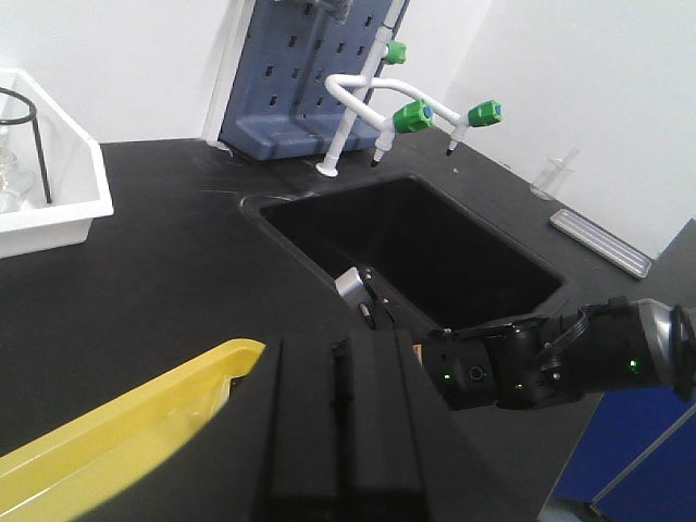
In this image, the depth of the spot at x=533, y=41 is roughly 139.4 centimetres.
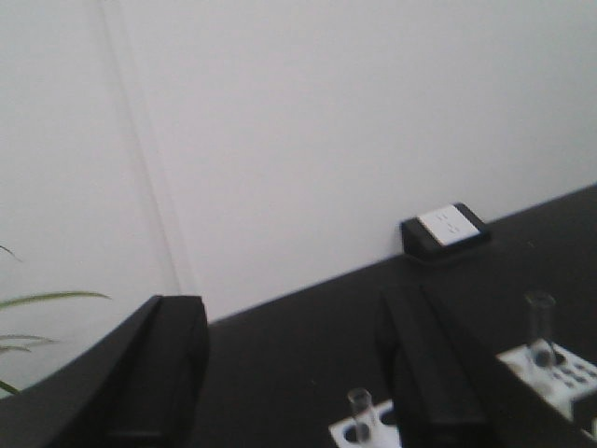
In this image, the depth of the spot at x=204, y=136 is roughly 76.4 centimetres.
